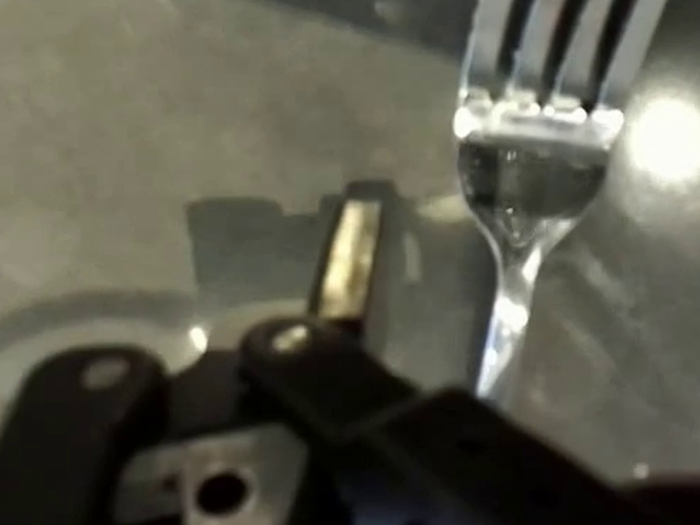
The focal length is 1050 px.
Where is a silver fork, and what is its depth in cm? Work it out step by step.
Location: (538, 120)
Edge pixels: (462, 78), (619, 132)
Size in pixels = √((619 - 462)² + (132 - 78)²) = 166 px
Physical size ≈ 2.6 cm
Distance = focal length × physical size / size in pixels = 1050 × 2.6 / 166 = 16.4 cm
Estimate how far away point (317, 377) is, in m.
0.109
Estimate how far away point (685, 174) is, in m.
0.170
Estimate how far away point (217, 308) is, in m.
0.178
